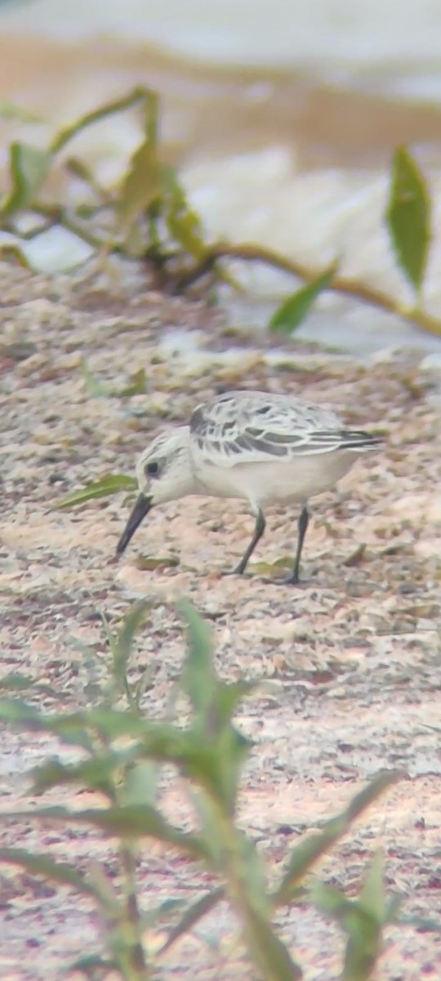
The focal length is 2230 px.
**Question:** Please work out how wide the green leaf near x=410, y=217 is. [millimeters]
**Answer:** ~29 mm

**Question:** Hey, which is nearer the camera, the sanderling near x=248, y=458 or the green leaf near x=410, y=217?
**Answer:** the sanderling

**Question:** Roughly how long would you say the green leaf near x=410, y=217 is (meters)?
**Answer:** ~0.094 m

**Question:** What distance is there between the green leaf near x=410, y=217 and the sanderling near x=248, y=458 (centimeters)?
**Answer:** ~38.7 cm

